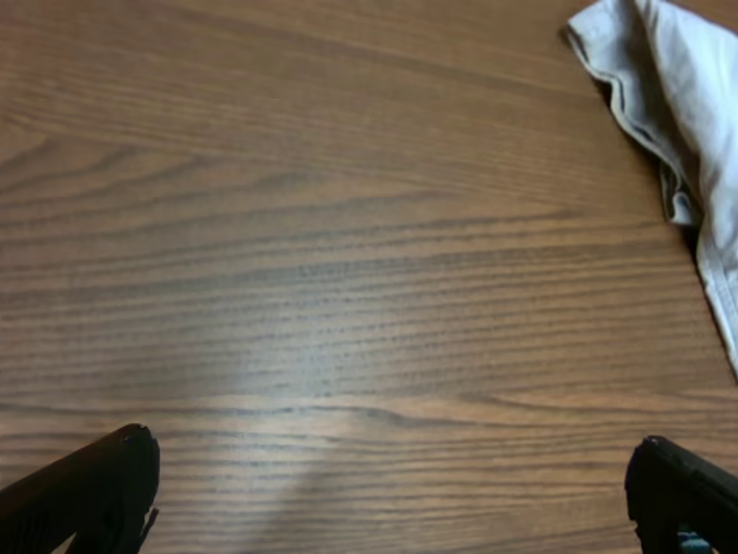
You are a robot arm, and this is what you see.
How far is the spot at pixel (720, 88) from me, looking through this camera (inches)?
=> approx. 12.5 in
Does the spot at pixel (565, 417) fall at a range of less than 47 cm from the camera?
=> yes
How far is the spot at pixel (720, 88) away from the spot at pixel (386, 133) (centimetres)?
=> approx. 22.9 cm
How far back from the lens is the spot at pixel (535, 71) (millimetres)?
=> approx. 355 mm
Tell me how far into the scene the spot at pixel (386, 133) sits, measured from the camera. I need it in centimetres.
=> approx. 29.9 cm
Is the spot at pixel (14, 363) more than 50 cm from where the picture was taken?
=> no
